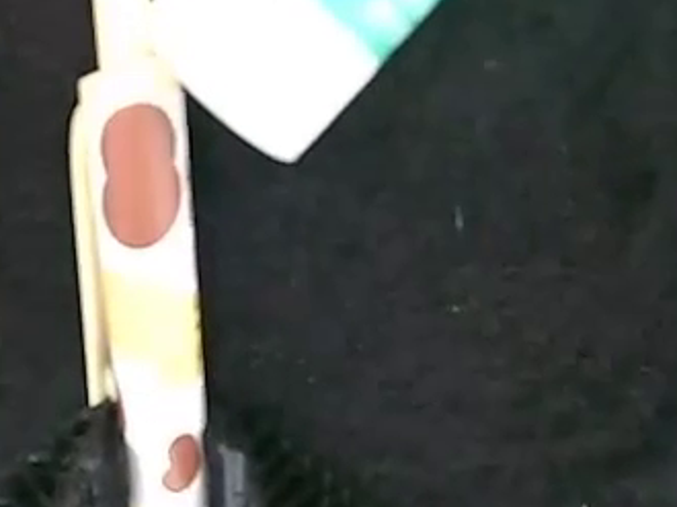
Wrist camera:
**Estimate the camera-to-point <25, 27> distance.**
Around 99 millimetres

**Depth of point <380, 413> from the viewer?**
Around 120 millimetres

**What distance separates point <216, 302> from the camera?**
Around 112 millimetres

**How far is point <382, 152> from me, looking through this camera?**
Around 107 millimetres

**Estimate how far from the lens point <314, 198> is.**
Around 108 millimetres

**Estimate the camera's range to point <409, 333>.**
Around 116 millimetres

